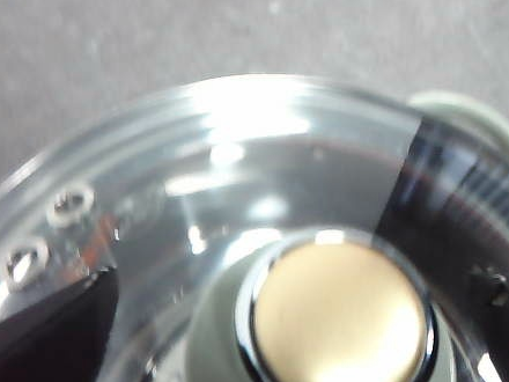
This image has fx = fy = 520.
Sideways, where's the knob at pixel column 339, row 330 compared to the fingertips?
For the knob at pixel column 339, row 330: 0.010m to the right.
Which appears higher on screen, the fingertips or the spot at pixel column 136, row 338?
The fingertips are higher in the camera image.
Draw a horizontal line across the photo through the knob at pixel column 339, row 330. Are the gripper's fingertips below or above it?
The gripper's fingertips appear above the knob at pixel column 339, row 330 in the photo.
